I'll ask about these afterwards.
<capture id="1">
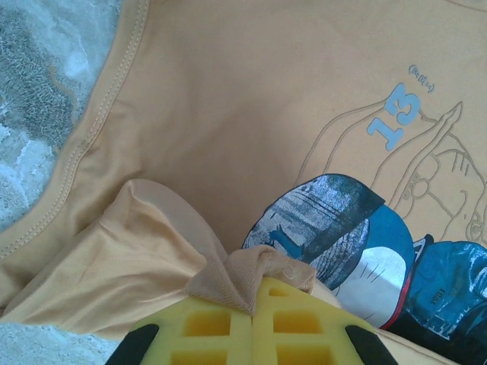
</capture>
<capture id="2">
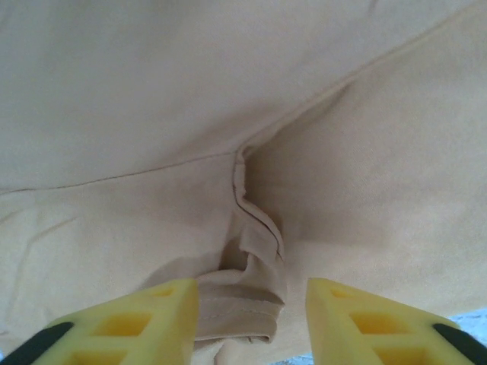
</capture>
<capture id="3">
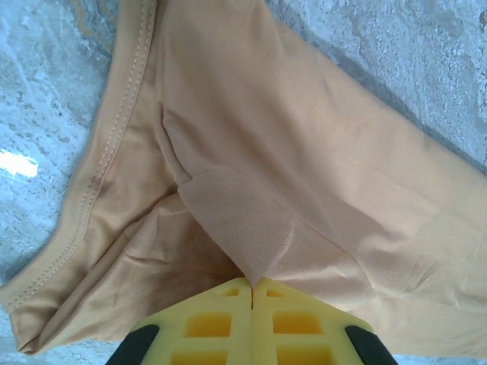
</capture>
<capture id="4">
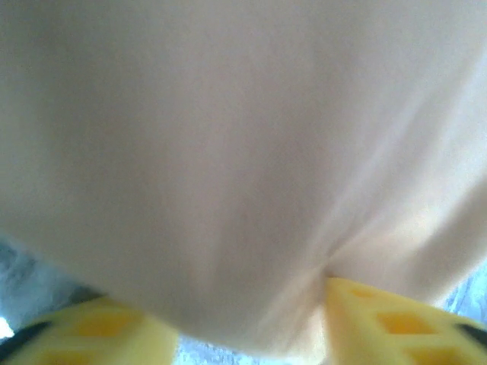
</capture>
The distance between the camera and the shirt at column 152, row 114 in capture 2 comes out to 11.1cm.
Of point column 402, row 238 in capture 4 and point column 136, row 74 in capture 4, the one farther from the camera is point column 402, row 238 in capture 4.
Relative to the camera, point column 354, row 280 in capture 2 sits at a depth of 11.6cm.
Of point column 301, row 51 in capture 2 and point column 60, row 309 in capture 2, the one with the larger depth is point column 60, row 309 in capture 2.
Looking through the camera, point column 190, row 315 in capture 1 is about 7.0cm away.
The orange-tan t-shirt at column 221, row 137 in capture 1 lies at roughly 19.4cm from the camera.
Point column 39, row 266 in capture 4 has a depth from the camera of 6.7cm.
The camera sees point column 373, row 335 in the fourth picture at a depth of 6.5cm.
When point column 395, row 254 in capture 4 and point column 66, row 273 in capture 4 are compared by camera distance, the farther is point column 395, row 254 in capture 4.
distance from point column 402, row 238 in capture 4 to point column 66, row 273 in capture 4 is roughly 10.2cm
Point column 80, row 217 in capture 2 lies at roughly 13.7cm from the camera.
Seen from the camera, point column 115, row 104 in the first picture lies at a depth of 17.7cm.
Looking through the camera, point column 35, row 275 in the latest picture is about 6.8cm away.
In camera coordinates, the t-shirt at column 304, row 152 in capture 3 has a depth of 16.1cm.
